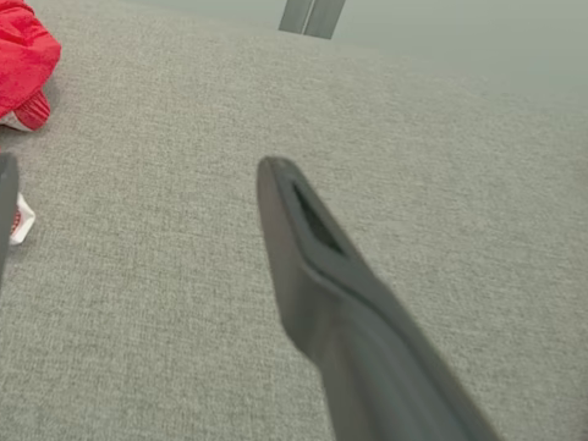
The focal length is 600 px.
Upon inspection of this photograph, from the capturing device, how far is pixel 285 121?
36.0cm

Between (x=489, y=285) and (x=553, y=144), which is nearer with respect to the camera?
(x=489, y=285)

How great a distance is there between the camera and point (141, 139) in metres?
0.304

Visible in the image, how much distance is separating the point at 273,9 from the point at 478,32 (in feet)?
0.872

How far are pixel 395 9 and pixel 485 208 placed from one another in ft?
1.758

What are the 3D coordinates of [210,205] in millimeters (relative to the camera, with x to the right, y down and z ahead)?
(-38, -6, 283)

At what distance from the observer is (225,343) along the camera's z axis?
9.18 inches

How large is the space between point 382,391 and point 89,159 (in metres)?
0.235

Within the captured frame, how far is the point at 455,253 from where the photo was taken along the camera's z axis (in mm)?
312

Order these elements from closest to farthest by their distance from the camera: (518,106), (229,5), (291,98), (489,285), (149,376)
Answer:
(149,376)
(489,285)
(291,98)
(518,106)
(229,5)

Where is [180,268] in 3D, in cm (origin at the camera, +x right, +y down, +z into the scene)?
(-4.6, 2.0, 25.0)

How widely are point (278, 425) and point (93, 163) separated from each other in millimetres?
143

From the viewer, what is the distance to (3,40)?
0.263 m

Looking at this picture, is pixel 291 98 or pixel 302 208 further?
pixel 291 98

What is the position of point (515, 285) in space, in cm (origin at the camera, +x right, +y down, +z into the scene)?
(9.5, 2.7, 30.9)

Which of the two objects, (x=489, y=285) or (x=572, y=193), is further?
(x=572, y=193)

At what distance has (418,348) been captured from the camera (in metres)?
0.080

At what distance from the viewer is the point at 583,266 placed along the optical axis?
1.099 ft

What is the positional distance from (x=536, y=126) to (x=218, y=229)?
0.889 ft

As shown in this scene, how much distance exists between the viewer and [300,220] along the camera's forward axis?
94mm

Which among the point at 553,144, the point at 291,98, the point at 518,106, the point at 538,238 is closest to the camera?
the point at 538,238

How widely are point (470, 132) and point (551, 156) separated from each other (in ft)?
0.160

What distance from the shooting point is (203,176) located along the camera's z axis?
29.6 cm
